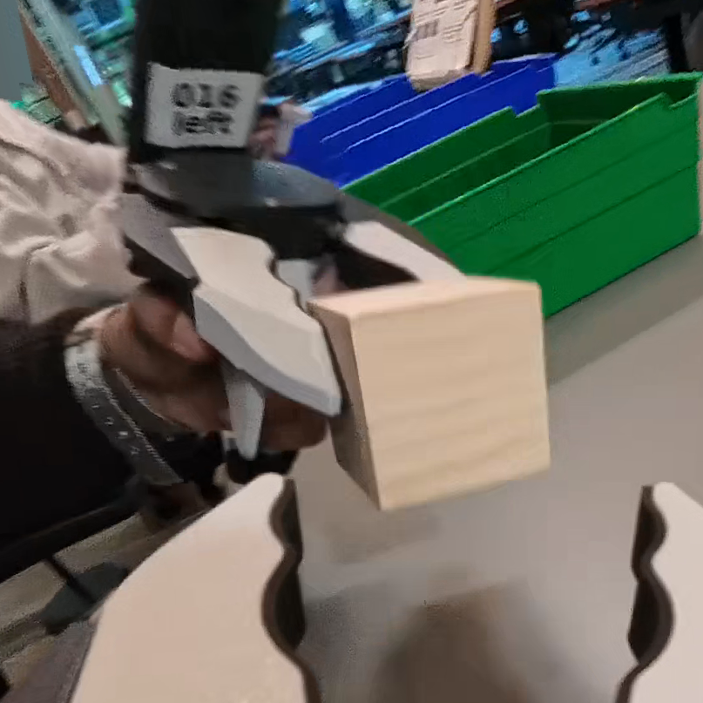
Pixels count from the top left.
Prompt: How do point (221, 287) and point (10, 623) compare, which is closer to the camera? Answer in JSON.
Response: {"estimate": "point (221, 287)"}

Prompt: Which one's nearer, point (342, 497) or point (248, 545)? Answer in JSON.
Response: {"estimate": "point (248, 545)"}

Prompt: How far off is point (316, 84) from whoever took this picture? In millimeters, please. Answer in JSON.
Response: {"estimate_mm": 5603}

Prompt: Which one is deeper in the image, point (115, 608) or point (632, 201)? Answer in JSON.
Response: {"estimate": "point (632, 201)"}

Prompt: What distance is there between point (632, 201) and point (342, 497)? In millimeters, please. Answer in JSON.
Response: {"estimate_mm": 283}

